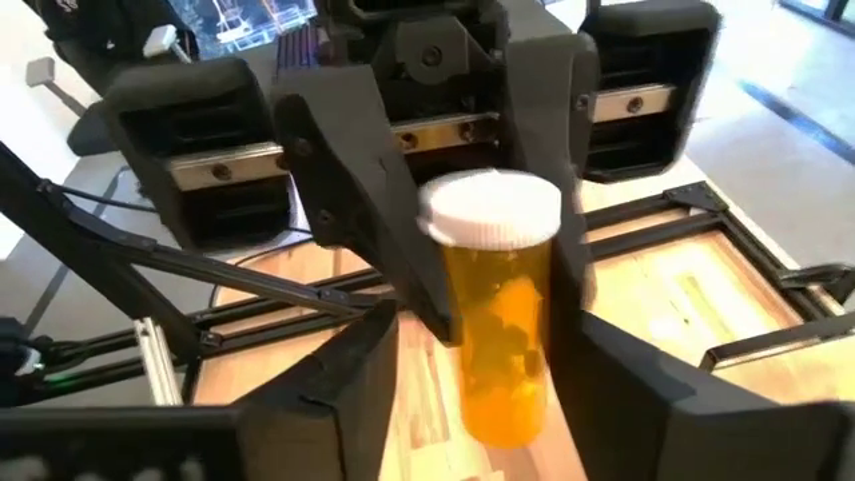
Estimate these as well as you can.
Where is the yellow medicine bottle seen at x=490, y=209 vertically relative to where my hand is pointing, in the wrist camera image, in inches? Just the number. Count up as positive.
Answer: +1.2
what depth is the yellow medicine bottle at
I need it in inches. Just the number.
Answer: 3.5
